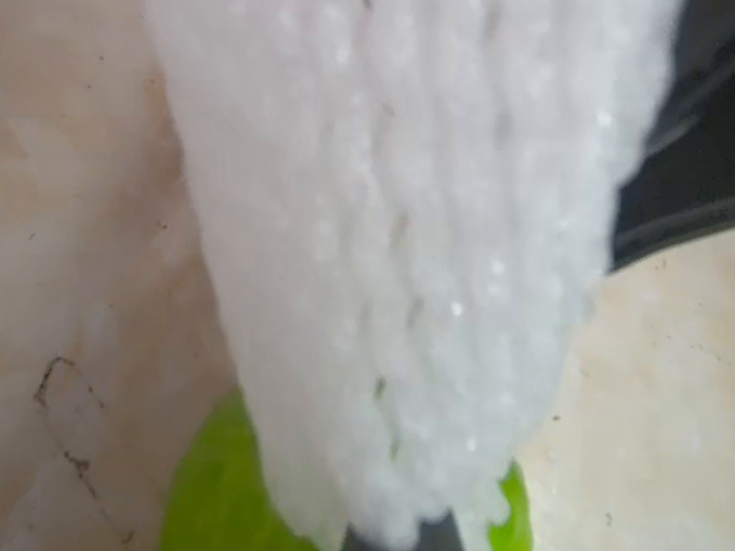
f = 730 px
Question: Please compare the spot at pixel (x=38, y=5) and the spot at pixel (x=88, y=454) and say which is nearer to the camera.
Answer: The spot at pixel (x=88, y=454).

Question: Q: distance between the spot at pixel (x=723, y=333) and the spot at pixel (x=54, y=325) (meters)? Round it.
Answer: 0.23 m.

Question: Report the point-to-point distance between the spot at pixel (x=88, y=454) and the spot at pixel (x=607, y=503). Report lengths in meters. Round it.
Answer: 0.15 m.

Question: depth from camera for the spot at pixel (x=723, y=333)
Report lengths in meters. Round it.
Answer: 0.28 m.

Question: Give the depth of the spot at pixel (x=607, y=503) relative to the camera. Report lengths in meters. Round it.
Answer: 0.23 m.

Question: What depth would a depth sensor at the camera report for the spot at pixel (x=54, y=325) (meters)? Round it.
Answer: 0.20 m.

